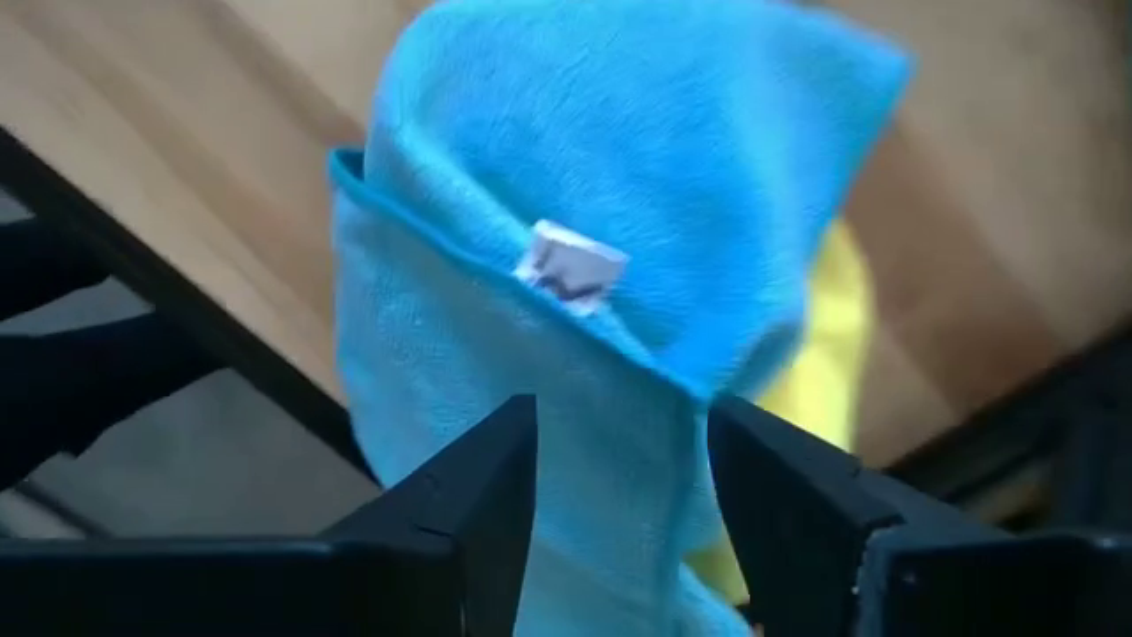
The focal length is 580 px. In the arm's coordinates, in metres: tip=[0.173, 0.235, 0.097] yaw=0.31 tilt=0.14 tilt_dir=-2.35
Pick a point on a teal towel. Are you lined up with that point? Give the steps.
Teal towel: at (584, 354)
Where the gripper would land: (635, 366)
Offset right in the picture ≈ -0.011 m
Offset up in the picture ≈ 0.002 m
Picture right, in the arm's axes = (cos(yaw), sin(yaw)) = (cos(0.31), sin(0.31)) = (0.952, 0.305)
Picture up, in the arm's axes = (-sin(yaw), cos(yaw)) = (-0.305, 0.952)
Move = offset right · picture right + offset up · picture up = -0.011 · (0.952, 0.305) + 0.002 · (-0.305, 0.952) = (-0.011, -0.001) m
New position = tip + move = (0.173, 0.235) + (-0.011, -0.001) = (0.162, 0.234) m
Length of the move = √((-0.011)² + (-0.001)²) = 0.011 m
Lined up (within 0.02 m)? 0.011 < 0.02, so yes
